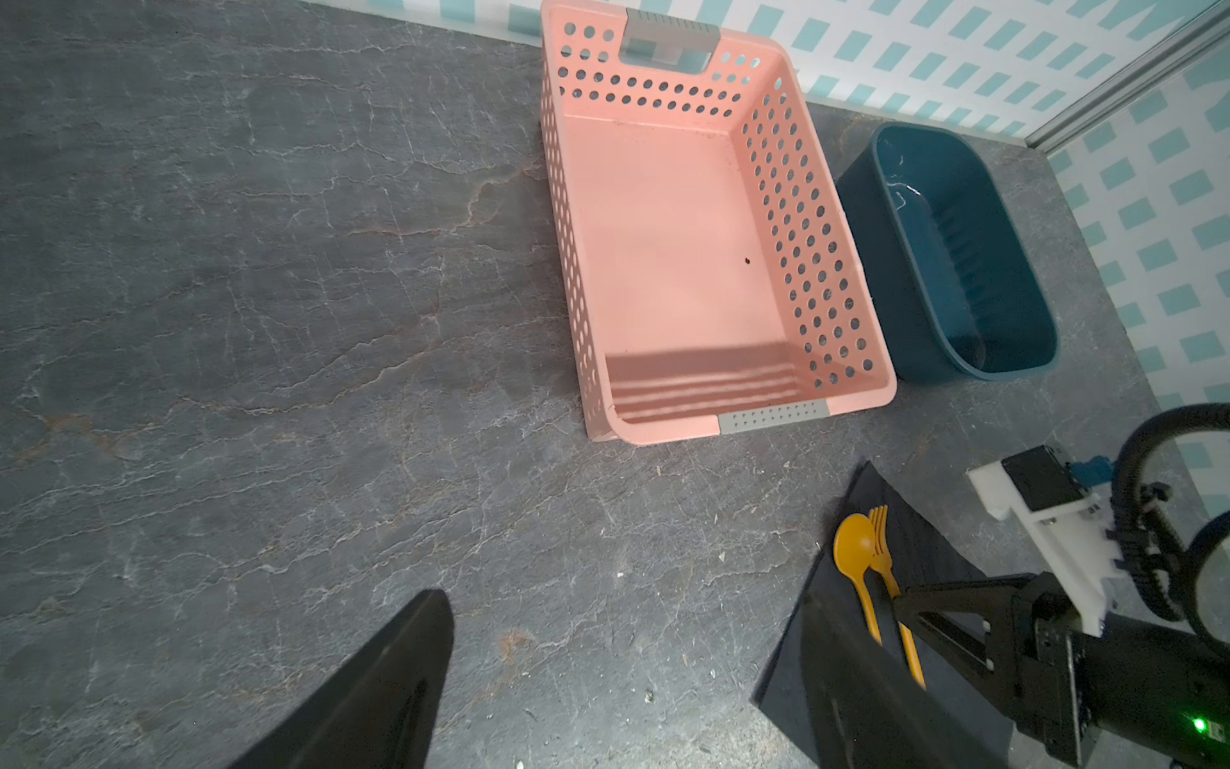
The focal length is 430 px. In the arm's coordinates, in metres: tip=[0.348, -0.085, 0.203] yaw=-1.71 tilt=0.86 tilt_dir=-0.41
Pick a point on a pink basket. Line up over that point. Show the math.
Pink basket: at (728, 334)
Where the gripper would land: (524, 569)
Gap right in the image ≈ 0.155 m
Gap up in the image ≈ 0.167 m
Image right, in the arm's axes = (cos(yaw), sin(yaw)) = (cos(-1.71), sin(-1.71)) = (-0.139, -0.990)
Image up, in the arm's axes = (-sin(yaw), cos(yaw)) = (0.990, -0.139)
Move = gap right × image right + gap up × image up = 0.155 × (-0.139, -0.990) + 0.167 × (0.990, -0.139) = (0.144, -0.177) m
Goal = tip + move = (0.348, -0.085) + (0.144, -0.177) = (0.492, -0.262) m
Length of the move = √(0.144² + (-0.177)²) = 0.228 m
Lined up before moving (within 0.02 m)? 0.228 ≥ 0.02, so no
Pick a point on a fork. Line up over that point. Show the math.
Fork: at (881, 562)
Where the gripper would land: (524, 569)
Gap right in the image ≈ 0.277 m
Gap up in the image ≈ -0.001 m
Image right, in the arm's axes = (cos(yaw), sin(yaw)) = (cos(-1.71), sin(-1.71)) = (-0.139, -0.990)
Image up, in the arm's axes = (-sin(yaw), cos(yaw)) = (0.990, -0.139)
Move = gap right × image right + gap up × image up = 0.277 × (-0.139, -0.990) + (-0.001) × (0.990, -0.139) = (-0.039, -0.274) m
Goal = tip + move = (0.348, -0.085) + (-0.039, -0.274) = (0.309, -0.359) m
Length of the move = √((-0.039)² + (-0.274)²) = 0.277 m
Lined up before moving (within 0.02 m)? 0.277 ≥ 0.02, so no
